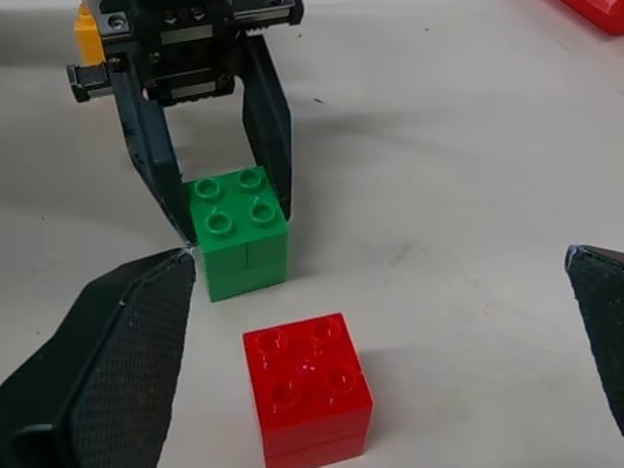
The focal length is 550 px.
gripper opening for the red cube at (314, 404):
3.0 cm.
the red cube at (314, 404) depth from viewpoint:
14.3 cm.
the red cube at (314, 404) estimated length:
4.3 cm.
